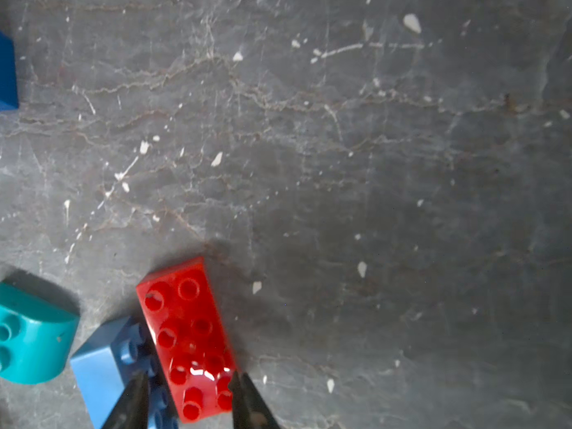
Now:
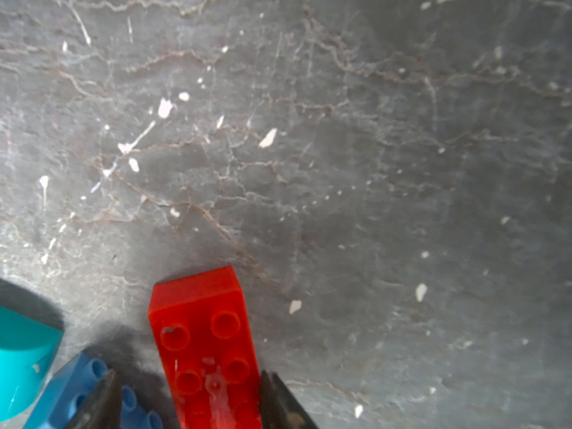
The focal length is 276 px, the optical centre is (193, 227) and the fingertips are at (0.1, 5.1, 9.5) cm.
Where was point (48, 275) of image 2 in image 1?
[69, 272]
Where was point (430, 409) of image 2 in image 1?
[400, 383]
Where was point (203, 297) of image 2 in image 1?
[174, 273]
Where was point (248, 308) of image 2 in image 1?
[217, 288]
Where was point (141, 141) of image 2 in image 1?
[130, 170]
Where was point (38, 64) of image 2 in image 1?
[64, 129]
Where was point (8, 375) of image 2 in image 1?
[40, 342]
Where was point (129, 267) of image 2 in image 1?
[126, 262]
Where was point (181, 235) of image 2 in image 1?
[162, 234]
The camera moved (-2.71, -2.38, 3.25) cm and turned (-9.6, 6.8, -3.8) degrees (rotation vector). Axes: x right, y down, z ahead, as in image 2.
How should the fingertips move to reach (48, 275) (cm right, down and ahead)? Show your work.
In image 1: (69, 272)
Lens distortion: small
With the camera's turn undone = (69, 272) rotated by (9.6, -6.8, 3.8) degrees = (27, 217)
Shift in y = 217 - 275 = -58 px
Pixels from centre = 217 - 227 = -10 px
Depth = (focal length · move down - pixels from centre · move ahead) / shift = (276 · (-2.38) - (-10) · 3.25) / (-58) = (-656.88 - (-32.5)) / (-58) = -624.38 / (-58) = 10.8 cm
Right of the camera = (x - centre x) · depth / focal length = (48 - 193) · 10.8 / 276 = -5.7 cm
Down from the camera = (y - centre y) · depth / focal length = (275 - 227) · 10.8 / 276 = 1.9 cm
Offset = (right, down, depth) - fingertips = (-5.7, 1.9, 10.8) - (0.1, 5.1, 9.5) = (-5.8, -3.2, 1.3) cm
Would closing now pinch that exact spot? no
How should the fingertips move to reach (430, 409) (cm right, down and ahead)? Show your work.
In image 1: (400, 383)
Lens distortion: small
With the camera's turn undone = (400, 383) rotated by (9.6, -6.8, 3.8) degrees = (333, 329)
Shift in x = 333 - 430 = -97 px
Pixels from centre = 333 - 193 = 140 px
Depth = (focal length · move right - pixels from centre · move ahead) / shift = (276 · (-2.71) - 140 · 3.25) / (-97) = (-747.96 - 455) / (-97) = -1202.96 / (-97) = 12.4 cm
Right of the camera ≈ 10.7 cm
Down from the camera ≈ 7.7 cm
Offset = (right, down, depth) - fingertips = (10.7, 7.7, 12.4) - (0.1, 5.1, 9.5) = (10.6, 2.6, 2.9) cm
Would closing now pinch that exact spot? no
